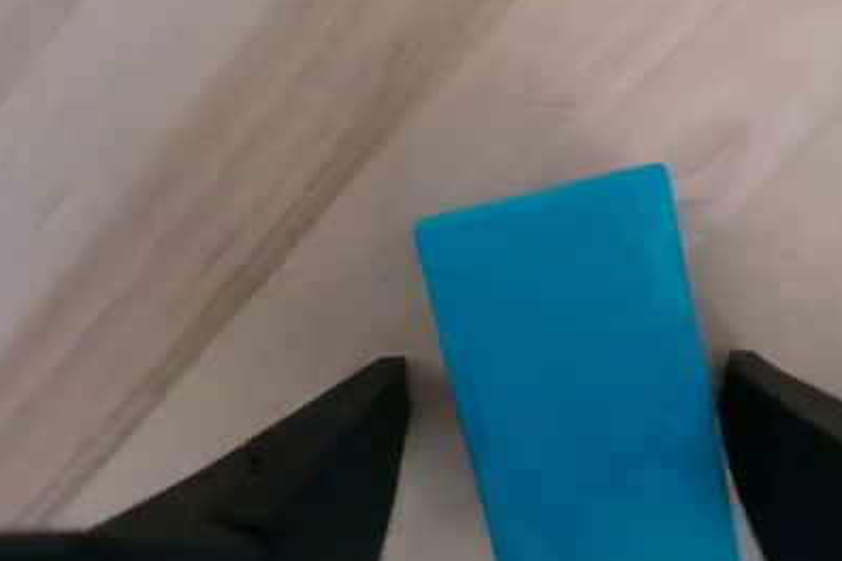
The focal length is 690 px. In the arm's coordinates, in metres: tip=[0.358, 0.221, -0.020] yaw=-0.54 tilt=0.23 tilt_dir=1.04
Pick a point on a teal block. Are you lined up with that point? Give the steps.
Teal block: at (570, 391)
Where the gripper would land: (571, 386)
Offset right in the picture ≈ -0.003 m
Offset up in the picture ≈ 0.007 m
Picture right, in the arm's axes = (cos(yaw), sin(yaw)) = (cos(-0.54), sin(-0.54)) = (0.858, -0.514)
Picture up, in the arm's axes = (-sin(yaw), cos(yaw)) = (0.514, 0.858)
Move = offset right · picture right + offset up · picture up = -0.003 · (0.858, -0.514) + 0.007 · (0.514, 0.858) = (0.001, 0.008) m
Goal = tip + move = (0.358, 0.221) + (0.001, 0.008) = (0.359, 0.229) m
Length of the move = √(0.001² + 0.008²) = 0.008 m
Lined up (within 0.02 m)? 0.008 < 0.02, so yes
